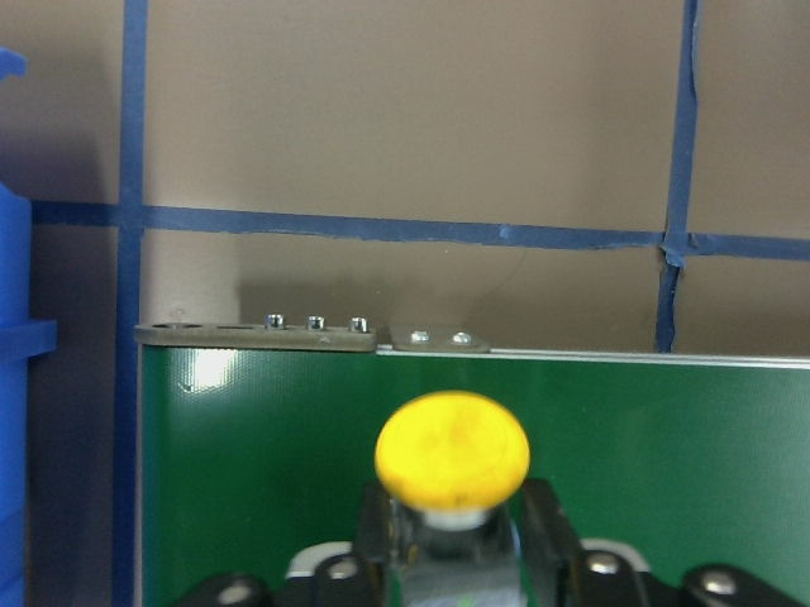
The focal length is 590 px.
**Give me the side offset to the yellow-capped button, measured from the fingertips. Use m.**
left 0.001

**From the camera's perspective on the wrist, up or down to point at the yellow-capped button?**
up

